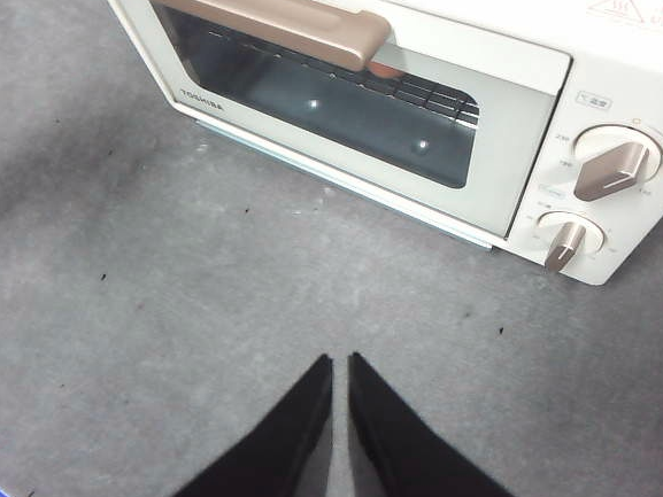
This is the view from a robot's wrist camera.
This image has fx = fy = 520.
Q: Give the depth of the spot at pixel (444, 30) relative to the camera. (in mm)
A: 225 mm
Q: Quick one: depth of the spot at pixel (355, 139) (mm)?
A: 408 mm
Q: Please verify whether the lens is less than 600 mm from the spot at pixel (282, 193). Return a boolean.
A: true
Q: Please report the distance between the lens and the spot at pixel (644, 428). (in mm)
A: 317 mm
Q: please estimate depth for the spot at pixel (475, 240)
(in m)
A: 0.365 m
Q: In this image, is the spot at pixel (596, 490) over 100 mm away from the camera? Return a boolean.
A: true
